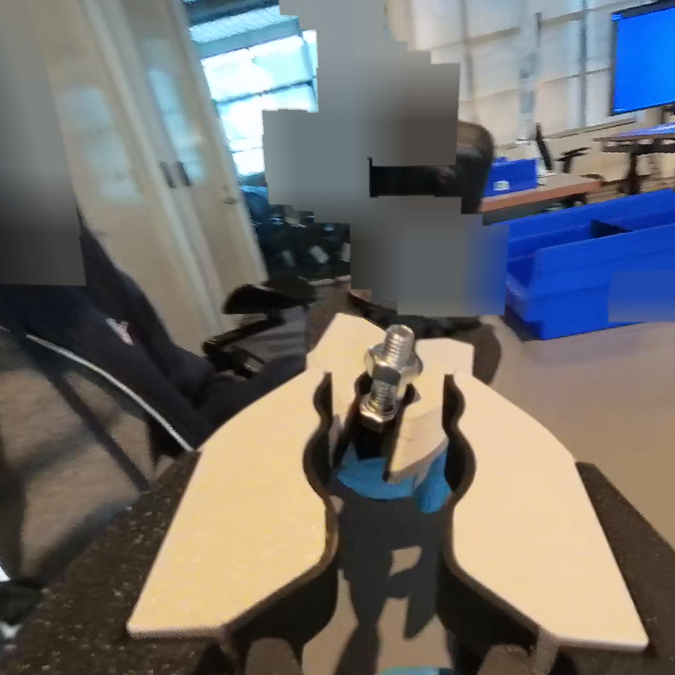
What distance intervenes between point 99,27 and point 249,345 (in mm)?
1862

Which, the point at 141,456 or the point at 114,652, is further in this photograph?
the point at 141,456

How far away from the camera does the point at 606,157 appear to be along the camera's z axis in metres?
4.86

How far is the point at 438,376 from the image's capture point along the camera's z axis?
0.18 meters

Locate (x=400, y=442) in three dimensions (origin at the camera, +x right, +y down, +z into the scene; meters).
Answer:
(0.021, 0.036, 0.149)

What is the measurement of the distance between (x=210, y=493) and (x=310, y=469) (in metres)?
0.02

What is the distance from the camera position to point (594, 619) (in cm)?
5.7

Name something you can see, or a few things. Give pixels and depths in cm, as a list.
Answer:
- beige table [670,448]: 28.5 cm
- blue plastic bin [670,246]: 44.0 cm

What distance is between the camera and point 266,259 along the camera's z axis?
197.93 inches

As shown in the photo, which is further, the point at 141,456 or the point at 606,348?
the point at 606,348

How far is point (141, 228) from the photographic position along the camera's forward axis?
295.5cm

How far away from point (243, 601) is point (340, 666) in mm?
186

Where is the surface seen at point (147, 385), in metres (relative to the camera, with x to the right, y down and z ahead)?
(-0.126, 0.037, 0.325)

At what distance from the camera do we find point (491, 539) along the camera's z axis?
0.231 ft

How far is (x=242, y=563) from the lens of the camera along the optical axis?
0.226 feet

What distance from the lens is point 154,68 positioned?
351.9cm
